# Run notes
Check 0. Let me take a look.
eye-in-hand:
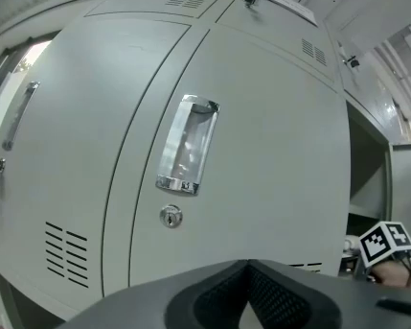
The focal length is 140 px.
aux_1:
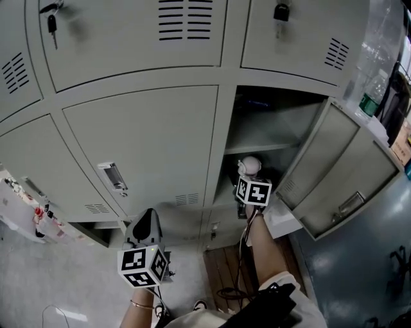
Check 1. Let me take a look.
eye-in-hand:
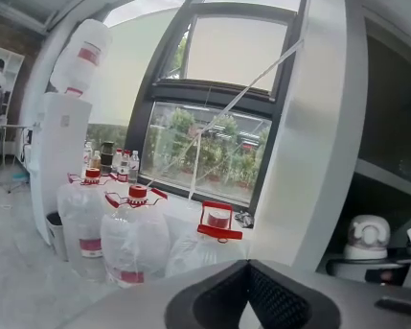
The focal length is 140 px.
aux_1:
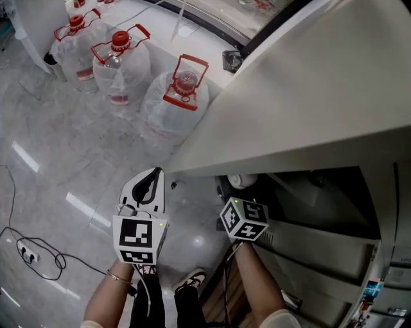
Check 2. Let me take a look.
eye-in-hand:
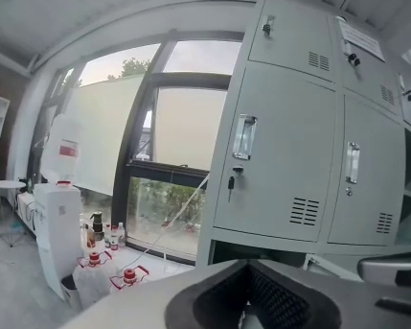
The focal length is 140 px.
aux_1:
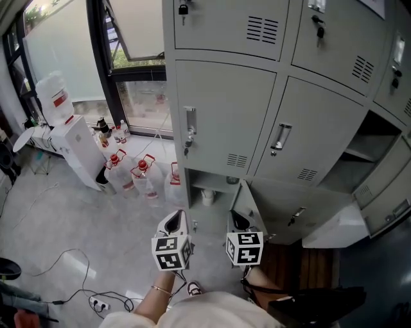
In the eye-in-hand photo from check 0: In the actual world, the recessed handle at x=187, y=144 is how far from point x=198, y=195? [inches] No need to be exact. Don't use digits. two inches
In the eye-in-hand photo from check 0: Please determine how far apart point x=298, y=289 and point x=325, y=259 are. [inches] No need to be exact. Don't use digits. seven inches
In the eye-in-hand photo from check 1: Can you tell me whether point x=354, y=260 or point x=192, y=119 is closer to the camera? point x=354, y=260
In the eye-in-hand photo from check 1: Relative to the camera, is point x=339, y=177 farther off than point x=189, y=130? no
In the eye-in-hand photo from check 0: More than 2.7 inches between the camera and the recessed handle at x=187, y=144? yes
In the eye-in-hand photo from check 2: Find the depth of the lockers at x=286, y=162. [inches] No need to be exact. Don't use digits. twelve inches
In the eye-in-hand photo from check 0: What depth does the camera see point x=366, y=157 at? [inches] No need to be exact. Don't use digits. twelve inches
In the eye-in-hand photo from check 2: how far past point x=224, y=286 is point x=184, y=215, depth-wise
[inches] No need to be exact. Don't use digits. forty-two inches
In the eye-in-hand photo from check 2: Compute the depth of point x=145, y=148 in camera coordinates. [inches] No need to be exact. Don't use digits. fifty-one inches
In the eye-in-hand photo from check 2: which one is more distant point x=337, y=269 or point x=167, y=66 point x=167, y=66
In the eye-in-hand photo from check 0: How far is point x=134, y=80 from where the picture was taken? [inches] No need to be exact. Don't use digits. seven inches
